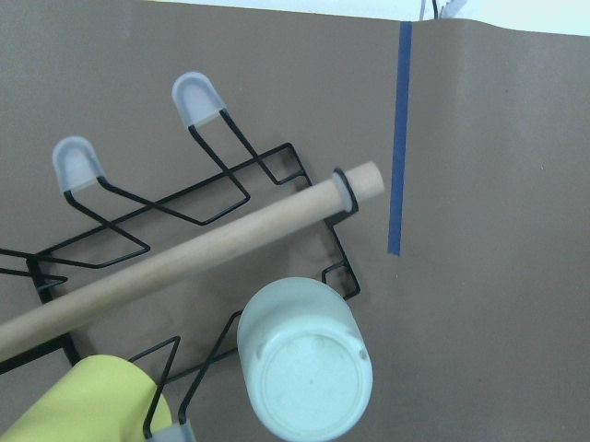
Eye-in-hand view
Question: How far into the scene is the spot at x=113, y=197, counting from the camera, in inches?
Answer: 13.8in

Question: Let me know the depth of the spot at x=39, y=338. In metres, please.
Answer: 0.178m

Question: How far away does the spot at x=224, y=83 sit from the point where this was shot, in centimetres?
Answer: 35.7cm

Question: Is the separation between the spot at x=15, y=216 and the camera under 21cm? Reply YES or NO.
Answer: NO

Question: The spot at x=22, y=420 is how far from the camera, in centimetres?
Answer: 21.6cm

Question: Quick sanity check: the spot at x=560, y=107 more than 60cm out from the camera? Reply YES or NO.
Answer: NO

